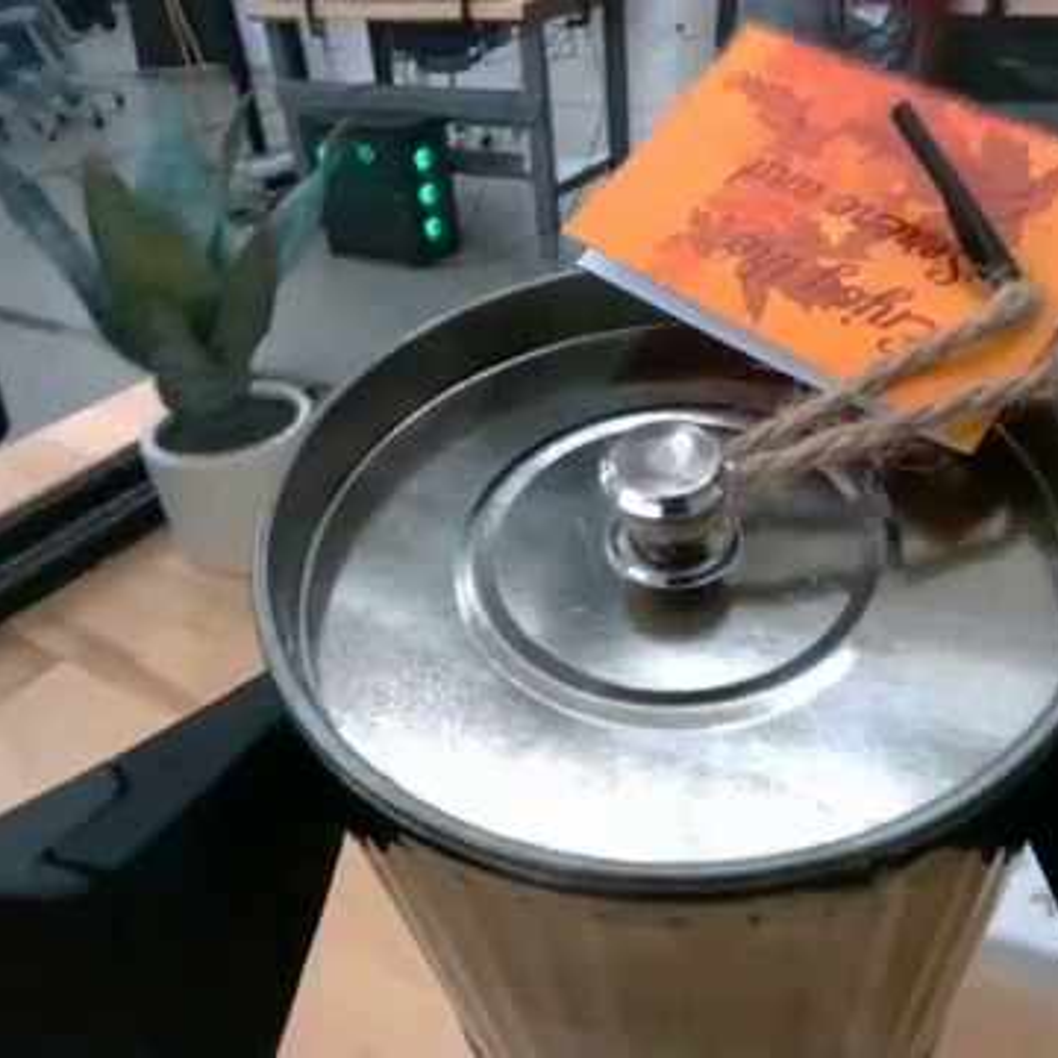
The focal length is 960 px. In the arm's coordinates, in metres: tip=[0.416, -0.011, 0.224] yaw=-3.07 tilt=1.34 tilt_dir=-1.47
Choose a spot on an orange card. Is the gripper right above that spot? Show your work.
Orange card: at (765, 221)
Where the gripper would land: (693, 685)
Error right in the picture ~ 0.012 m
Error up in the picture ~ 0.025 m
Picture right, in the arm's axes = (cos(yaw), sin(yaw)) = (cos(-3.07), sin(-3.07)) = (-0.997, -0.072)
Picture up, in the arm's axes = (-sin(yaw), cos(yaw)) = (0.072, -0.997)
Move = error right * picture right + error up * picture up = 0.012 * (-0.997, -0.072) + 0.025 * (0.072, -0.997) = (-0.010, -0.026) m
New position = tip + move = (0.416, -0.011) + (-0.010, -0.026) = (0.406, -0.037) m
Distance to move = sqrt((-0.010)**2 + (-0.026)**2) = 0.028 m
Lined up (within 0.02 m)? 0.028 >= 0.02, so no
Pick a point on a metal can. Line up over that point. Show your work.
Metal can: at (686, 774)
Where the gripper would land: (693, 685)
Error right in the picture ~ -0.002 m
Error up in the picture ~ -0.028 m
Picture right, in the arm's axes = (cos(yaw), sin(yaw)) = (cos(-3.07), sin(-3.07)) = (-0.997, -0.072)
Picture up, in the arm's axes = (-sin(yaw), cos(yaw)) = (0.072, -0.997)
Move = error right * picture right + error up * picture up = -0.002 * (-0.997, -0.072) + (-0.028) * (0.072, -0.997) = (0.000, 0.028) m
New position = tip + move = (0.416, -0.011) + (0.000, 0.028) = (0.416, 0.017) m
Distance to move = sqrt(0.000**2 + 0.028**2) = 0.028 m
Lined up already (within 0.02 m)? 0.028 >= 0.02, so no
